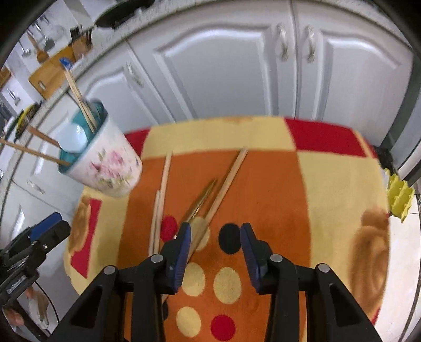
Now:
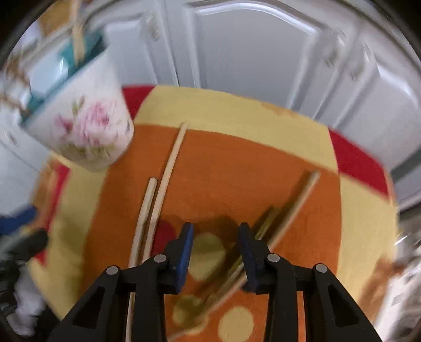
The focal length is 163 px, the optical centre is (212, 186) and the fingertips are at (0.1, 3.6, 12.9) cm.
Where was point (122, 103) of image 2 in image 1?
[129, 147]
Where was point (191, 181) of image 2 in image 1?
[183, 188]
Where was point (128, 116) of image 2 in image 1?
[135, 155]
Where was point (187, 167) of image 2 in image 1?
[180, 180]
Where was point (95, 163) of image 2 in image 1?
[119, 190]
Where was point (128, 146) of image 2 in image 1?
[140, 175]
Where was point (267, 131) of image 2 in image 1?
[230, 139]
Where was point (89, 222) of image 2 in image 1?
[120, 232]
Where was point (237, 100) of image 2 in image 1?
[205, 123]
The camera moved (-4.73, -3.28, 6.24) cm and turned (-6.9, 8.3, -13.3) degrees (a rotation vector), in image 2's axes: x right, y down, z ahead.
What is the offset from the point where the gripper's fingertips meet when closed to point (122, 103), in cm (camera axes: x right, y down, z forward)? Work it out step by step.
Match in image 1: (129, 147)
Lens distortion: too large to triangulate
Depth by eye ≈ 13.6 cm
Right of the camera ≈ -9.5 cm
Down from the camera ≈ -8.8 cm
From the fingertips = (right, down, depth) − fingertips = (-9.5, -8.8, 13.6) − (0.1, 3.6, 12.9) = (-9.6, -12.4, 0.7) cm
Is that point where the fingertips would close? no
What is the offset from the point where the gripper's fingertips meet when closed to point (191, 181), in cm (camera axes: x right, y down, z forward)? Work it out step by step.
Match in image 1: (183, 188)
Lens distortion: small
With the camera's turn undone = (183, 188) rotated by (6.9, -8.3, 13.3) degrees = (160, 158)
Parallax in x = 160 − 191 = -31 px
Pixels from centre = 160 − 212 = -52 px
Depth = (focal length × move right − pixels from centre × move ahead) ÷ parallax = (163 × (-4.73) − (-52) × 6.24) ÷ (-31) = (-770.99 − (-324.48)) ÷ (-31) = -446.51 ÷ (-31) = 14.4 cm
Right of the camera = (x − centre x) × depth ÷ focal length = (191 − 212) × 14.4 ÷ 163 = -1.9 cm
Down from the camera = (y − centre y) × depth ÷ focal length = (181 − 186) × 14.4 ÷ 163 = -0.4 cm
From the fingertips = (right, down, depth) − fingertips = (-1.9, -0.4, 14.4) − (0.1, 3.6, 12.9) = (-2.0, -4.0, 1.5) cm
Is that point where the fingertips would close? no
